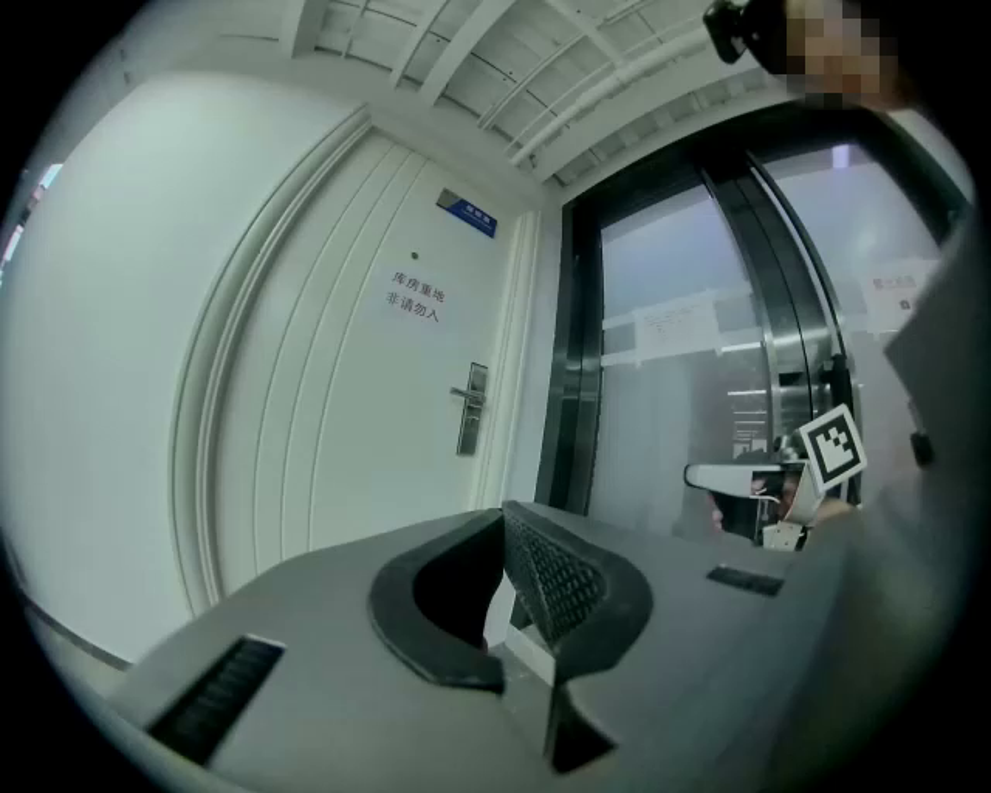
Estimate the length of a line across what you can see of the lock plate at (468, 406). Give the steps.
True span ≈ 29.2 cm
Edges: (469, 375), (469, 454)
Apparent span = 454 - 375 = 79 px
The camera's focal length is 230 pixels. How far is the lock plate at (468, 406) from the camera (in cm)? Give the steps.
Depth = focal length * true span / apparent span = 230 * 29.2 / 79 = 85.0 cm
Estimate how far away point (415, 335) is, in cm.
74.3
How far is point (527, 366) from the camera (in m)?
1.01
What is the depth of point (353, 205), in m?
0.60
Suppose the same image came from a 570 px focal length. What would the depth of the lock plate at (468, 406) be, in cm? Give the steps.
Depth = focal length * true span / apparent span = 570 * 29.2 / 79 = 210.7 cm
